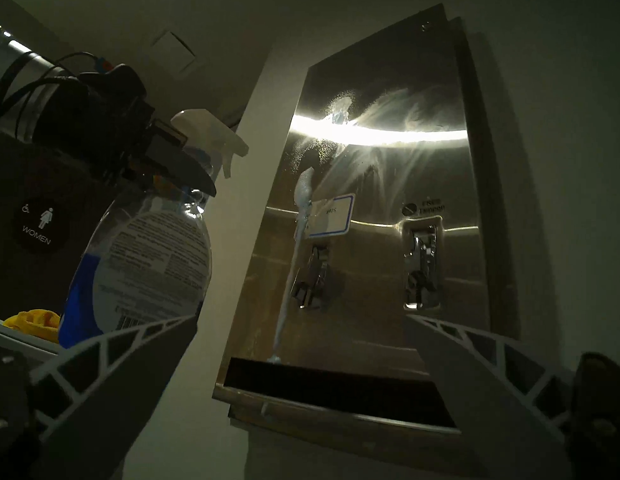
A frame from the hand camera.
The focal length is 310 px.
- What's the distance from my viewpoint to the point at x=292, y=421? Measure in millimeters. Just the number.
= 290
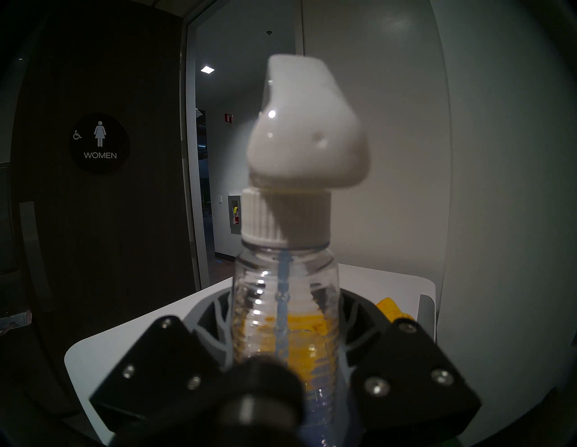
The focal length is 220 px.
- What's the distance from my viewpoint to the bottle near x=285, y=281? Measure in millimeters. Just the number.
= 79
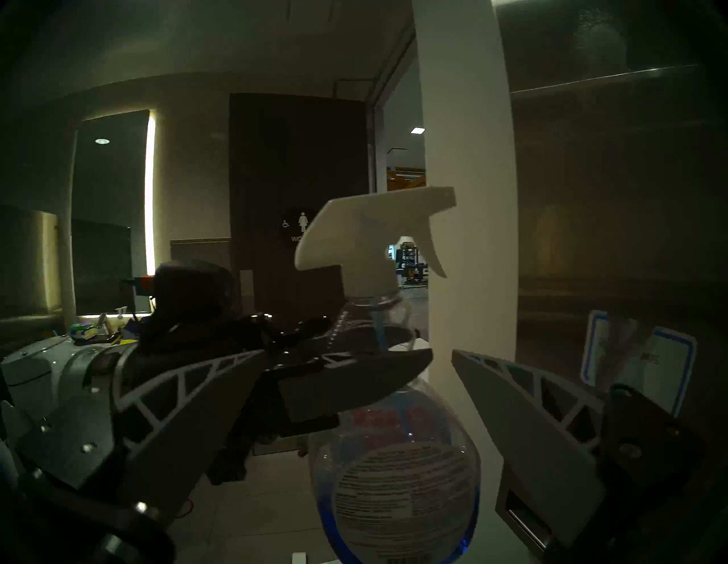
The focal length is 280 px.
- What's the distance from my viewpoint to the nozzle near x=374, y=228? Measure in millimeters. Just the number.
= 153
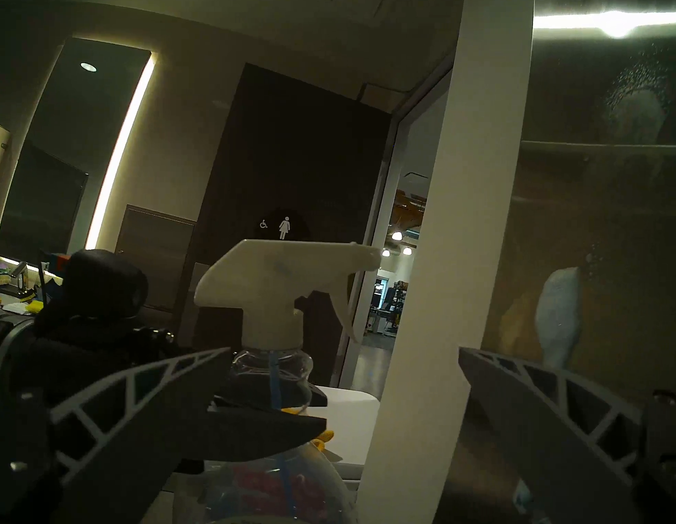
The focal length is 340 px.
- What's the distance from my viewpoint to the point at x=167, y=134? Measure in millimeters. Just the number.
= 1877
